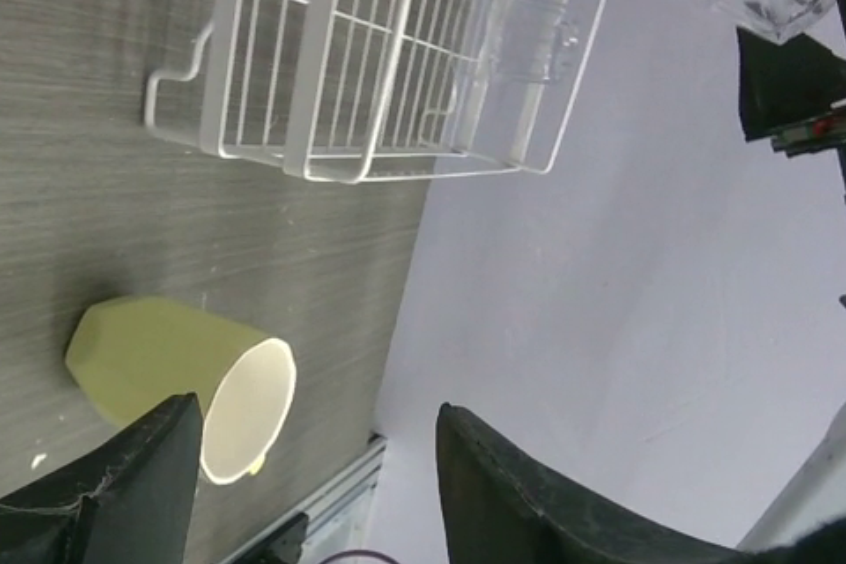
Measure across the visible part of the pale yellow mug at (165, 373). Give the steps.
Physical size ≈ 12.6 cm
Edge pixels: (76, 332), (281, 427)
Apparent size = √((281 − 76)² + (427 − 332)²) = 226 px
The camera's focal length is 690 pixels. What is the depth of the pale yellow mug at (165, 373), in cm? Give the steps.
Distance from the camera = focal length × physical size ÷ apparent size = 690 × 12.6 ÷ 226 = 38.5 cm
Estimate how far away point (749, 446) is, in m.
0.727
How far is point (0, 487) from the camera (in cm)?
38.1
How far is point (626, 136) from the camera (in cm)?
72.4
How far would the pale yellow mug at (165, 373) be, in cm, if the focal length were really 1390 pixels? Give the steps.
Distance from the camera = focal length × physical size ÷ apparent size = 1390 × 12.6 ÷ 226 = 77.5 cm
